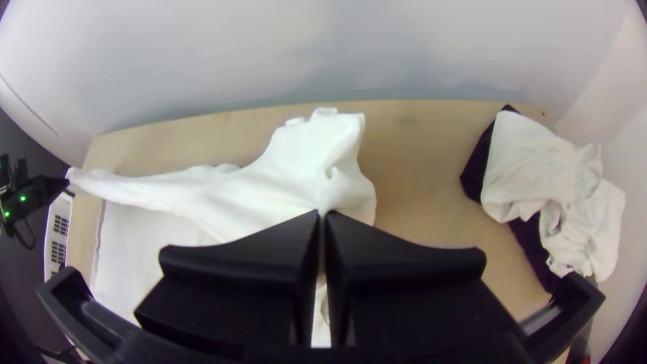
<question>Point to the dark cloth.</question>
<answer>(478, 162)</answer>
<question>How far does the surface at (447, 87) sit from the surface at (253, 40), in inches? Just the number.</question>
<answer>13.6</answer>
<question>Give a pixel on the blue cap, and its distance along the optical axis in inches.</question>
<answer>No blue cap visible</answer>
<question>I'd like the distance from the camera to the surface at (431, 168). I need it in inches. Just the number.</question>
<answer>11.0</answer>
